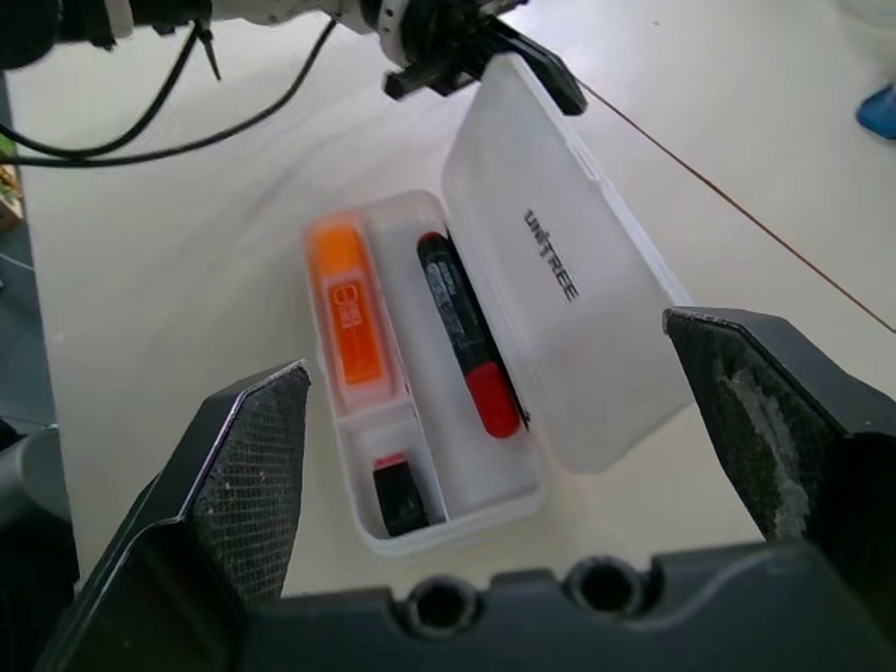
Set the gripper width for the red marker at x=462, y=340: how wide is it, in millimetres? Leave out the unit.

19

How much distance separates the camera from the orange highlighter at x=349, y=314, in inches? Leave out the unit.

11.1

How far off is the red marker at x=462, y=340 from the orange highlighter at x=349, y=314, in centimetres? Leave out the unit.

6.0

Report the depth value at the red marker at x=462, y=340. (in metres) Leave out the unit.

0.269

